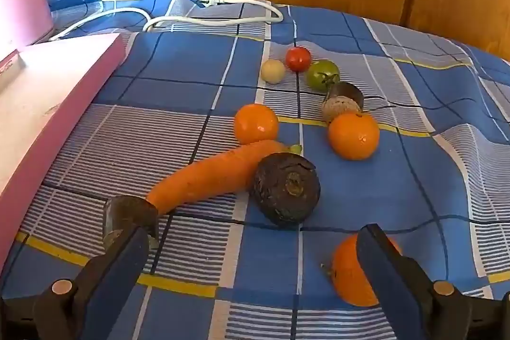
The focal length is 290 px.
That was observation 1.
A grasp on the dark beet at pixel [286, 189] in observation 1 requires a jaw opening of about 4.0 centimetres.
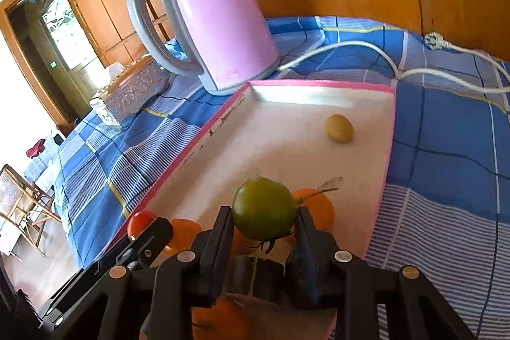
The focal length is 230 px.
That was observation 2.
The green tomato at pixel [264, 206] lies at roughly 10.5 centimetres from the camera.
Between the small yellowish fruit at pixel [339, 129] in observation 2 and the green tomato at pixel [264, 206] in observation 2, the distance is 12.7 centimetres.
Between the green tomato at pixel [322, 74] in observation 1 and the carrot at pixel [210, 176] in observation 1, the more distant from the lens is the green tomato.
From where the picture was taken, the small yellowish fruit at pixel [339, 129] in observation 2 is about 20.1 centimetres away.
